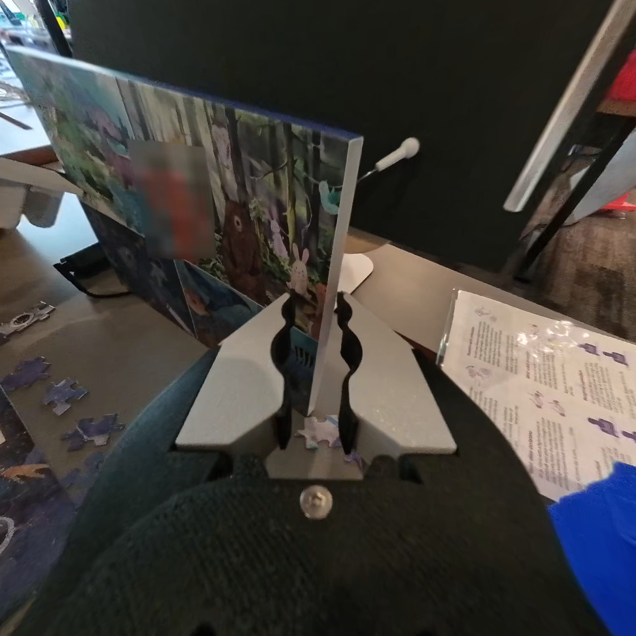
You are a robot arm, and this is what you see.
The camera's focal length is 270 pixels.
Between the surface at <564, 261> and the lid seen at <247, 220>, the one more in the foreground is the lid seen at <247, 220>.
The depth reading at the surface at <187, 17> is 7.9 inches.
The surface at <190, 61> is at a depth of 8.3 inches.
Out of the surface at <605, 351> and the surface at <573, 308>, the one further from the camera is the surface at <573, 308>.
